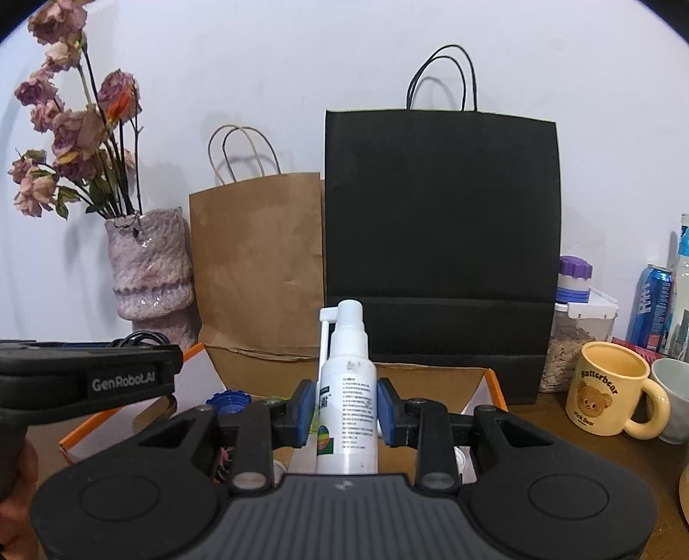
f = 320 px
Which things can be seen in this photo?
There is a vase of flowers, a brown paper bag, a black paper bag, an open box, a white spray bottle, a yellow mug, a clear container and a blue can, with a black gripper in front.
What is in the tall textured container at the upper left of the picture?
Dusty pink flowers
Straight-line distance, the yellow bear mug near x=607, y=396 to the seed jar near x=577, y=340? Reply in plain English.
Approximately 9.0 centimeters.
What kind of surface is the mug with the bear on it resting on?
It is resting on a brown tabletop.
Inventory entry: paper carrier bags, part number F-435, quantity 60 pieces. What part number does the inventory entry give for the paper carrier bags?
The part number given is F-435.
